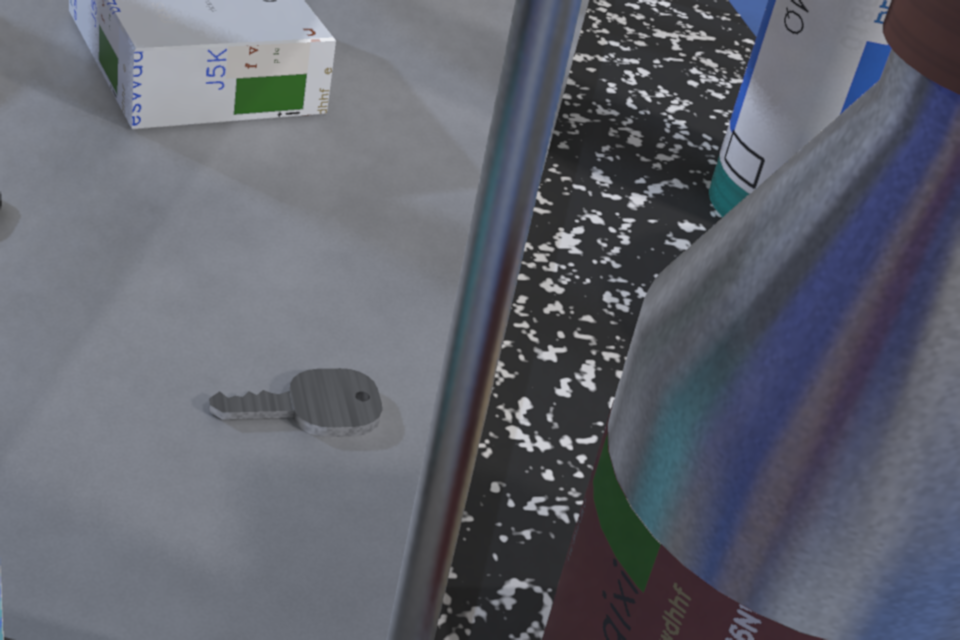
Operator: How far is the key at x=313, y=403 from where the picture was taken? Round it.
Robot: 36 centimeters
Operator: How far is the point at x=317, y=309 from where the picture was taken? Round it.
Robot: 40 centimeters
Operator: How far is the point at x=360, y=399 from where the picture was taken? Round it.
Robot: 37 centimeters
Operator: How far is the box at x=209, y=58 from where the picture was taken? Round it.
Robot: 46 centimeters
